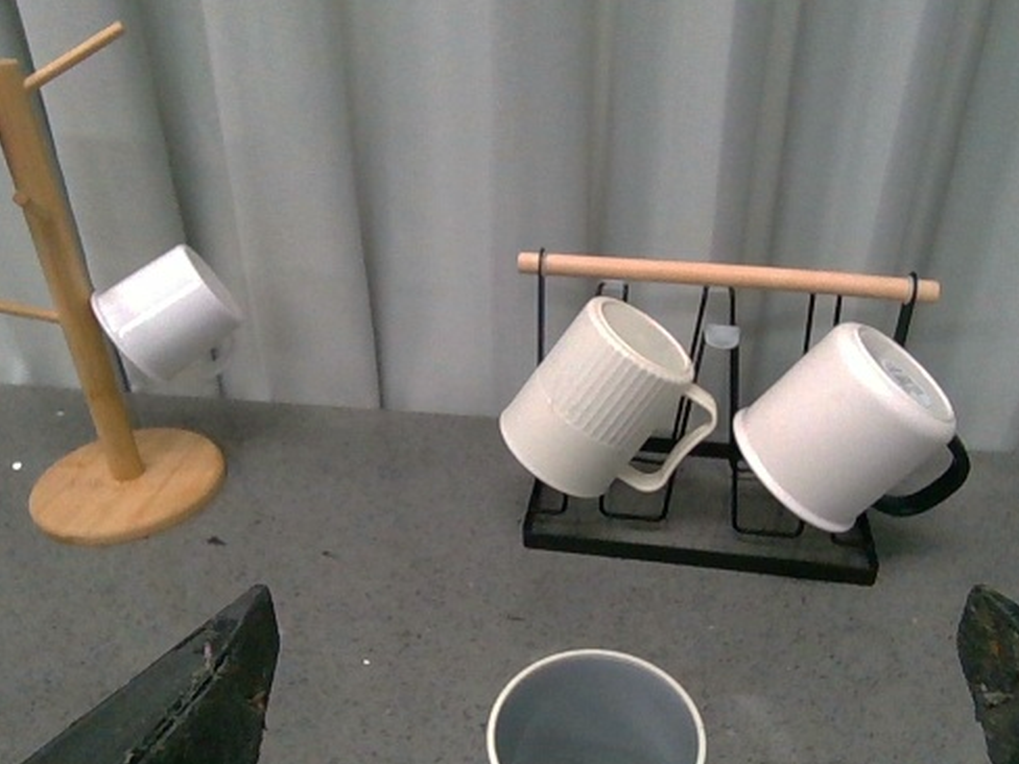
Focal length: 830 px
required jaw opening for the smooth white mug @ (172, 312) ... 7.7 centimetres
